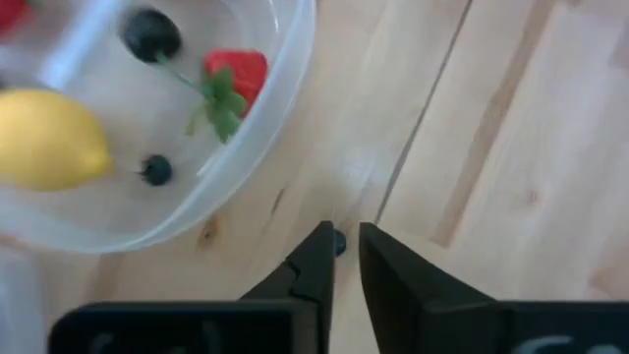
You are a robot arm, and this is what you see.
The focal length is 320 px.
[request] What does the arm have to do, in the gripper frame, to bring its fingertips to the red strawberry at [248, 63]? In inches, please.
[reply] left by 1.9 inches, up by 2.2 inches, forward by 3.5 inches
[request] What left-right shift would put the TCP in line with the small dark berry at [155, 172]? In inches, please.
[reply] left by 4.2 inches
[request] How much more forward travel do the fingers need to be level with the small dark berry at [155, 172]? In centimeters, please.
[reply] 8.4 centimeters
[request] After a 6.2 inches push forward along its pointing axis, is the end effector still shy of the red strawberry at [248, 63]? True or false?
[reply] false
